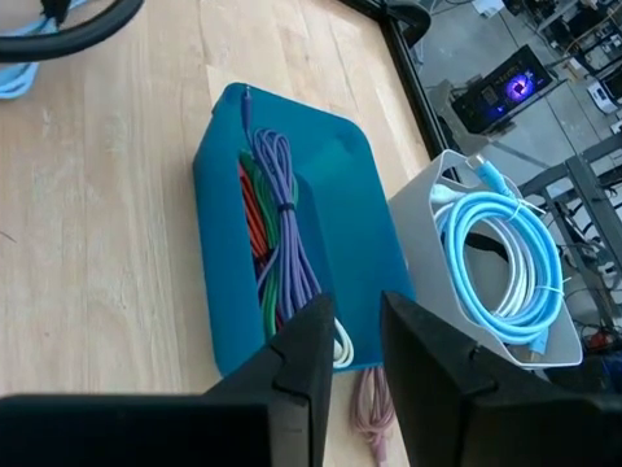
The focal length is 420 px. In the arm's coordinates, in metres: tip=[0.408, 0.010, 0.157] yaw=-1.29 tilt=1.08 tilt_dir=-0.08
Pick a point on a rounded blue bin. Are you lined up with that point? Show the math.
Rounded blue bin: at (287, 221)
Spot straight below the gripper: (163, 415)
Gap right in the image ~ 0.045 m
Gap up in the image ~ 0.121 m
Image right, in the arm's axes = (cos(yaw), sin(yaw)) = (cos(-1.29), sin(-1.29)) = (0.277, -0.961)
Image up, in the arm's axes = (-sin(yaw), cos(yaw)) = (0.961, 0.277)
Move = gap right * image right + gap up * image up = 0.045 * (0.277, -0.961) + 0.121 * (0.961, 0.277) = (0.129, -0.010) m
Goal = tip + move = (0.408, 0.010) + (0.129, -0.010) = (0.537, 0.000) m
Distance to move = sqrt(0.129**2 + (-0.010)**2) = 0.129 m
Lined up (within 0.02 m)? 0.129 >= 0.02, so no
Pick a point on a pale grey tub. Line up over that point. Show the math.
Pale grey tub: at (423, 248)
Spot straight below the gripper: (163, 415)
Gap right in the image ~ 0.179 m
Gap up in the image ~ 0.148 m
Image right, in the arm's axes = (cos(yaw), sin(yaw)) = (cos(-1.29), sin(-1.29)) = (0.277, -0.961)
Image up, in the arm's axes = (-sin(yaw), cos(yaw)) = (0.961, 0.277)
Move = gap right * image right + gap up * image up = 0.179 * (0.277, -0.961) + 0.148 * (0.961, 0.277) = (0.192, -0.131) m
Goal = tip + move = (0.408, 0.010) + (0.192, -0.131) = (0.600, -0.121) m
Distance to move = sqrt(0.192**2 + (-0.131)**2) = 0.232 m
Lined up before moving (within 0.02 m)? 0.232 >= 0.02, so no
